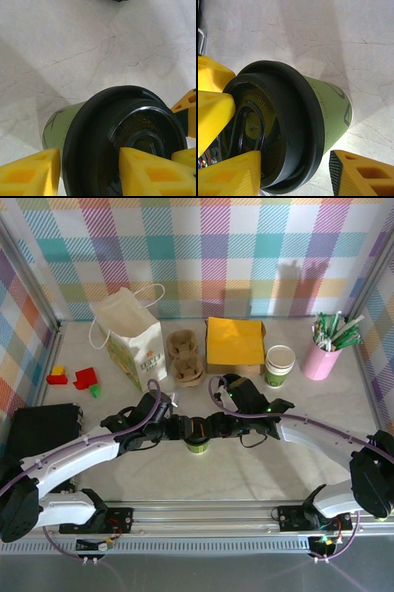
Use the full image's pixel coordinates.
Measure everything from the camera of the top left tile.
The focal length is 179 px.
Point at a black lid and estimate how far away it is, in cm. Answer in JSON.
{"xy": [126, 131], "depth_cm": 9.4}
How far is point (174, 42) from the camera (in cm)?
31.9
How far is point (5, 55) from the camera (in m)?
0.181
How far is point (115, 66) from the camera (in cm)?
24.8
